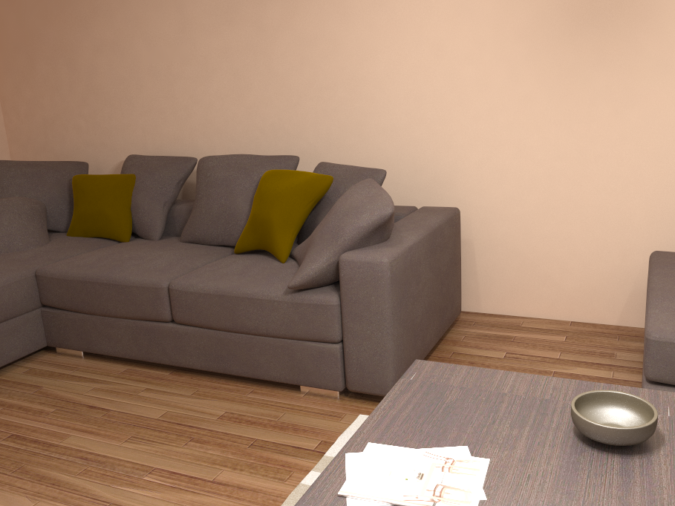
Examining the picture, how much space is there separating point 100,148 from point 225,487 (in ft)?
12.0

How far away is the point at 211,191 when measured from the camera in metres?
4.25

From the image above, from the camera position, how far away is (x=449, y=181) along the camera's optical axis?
425cm

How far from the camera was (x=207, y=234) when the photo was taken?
425cm

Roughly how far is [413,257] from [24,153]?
13.6 feet

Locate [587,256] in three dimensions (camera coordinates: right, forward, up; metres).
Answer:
(1.53, 3.99, -0.02)

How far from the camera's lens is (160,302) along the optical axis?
3615 millimetres

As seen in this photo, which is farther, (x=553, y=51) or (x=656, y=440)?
(x=553, y=51)

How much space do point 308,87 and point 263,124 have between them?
45 centimetres

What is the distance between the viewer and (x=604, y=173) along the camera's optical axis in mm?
3825

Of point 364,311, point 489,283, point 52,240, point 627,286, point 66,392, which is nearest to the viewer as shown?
point 364,311

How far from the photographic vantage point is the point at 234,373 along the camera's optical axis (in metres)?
3.52

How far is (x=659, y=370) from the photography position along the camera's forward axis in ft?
8.36

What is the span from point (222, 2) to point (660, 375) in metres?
3.68

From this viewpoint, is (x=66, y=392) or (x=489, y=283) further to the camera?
(x=489, y=283)

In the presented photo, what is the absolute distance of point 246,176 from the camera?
4.18 metres

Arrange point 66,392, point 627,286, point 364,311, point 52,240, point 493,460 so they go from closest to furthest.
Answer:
point 493,460 → point 364,311 → point 66,392 → point 627,286 → point 52,240

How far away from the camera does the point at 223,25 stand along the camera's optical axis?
4669mm

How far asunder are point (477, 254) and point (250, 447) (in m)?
2.07

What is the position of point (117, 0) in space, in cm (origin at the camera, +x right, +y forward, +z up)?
(-165, 501, 190)

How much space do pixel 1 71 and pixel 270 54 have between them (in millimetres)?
2661

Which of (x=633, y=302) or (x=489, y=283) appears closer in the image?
(x=633, y=302)

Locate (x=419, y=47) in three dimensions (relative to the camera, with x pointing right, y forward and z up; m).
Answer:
(0.51, 4.11, 1.29)
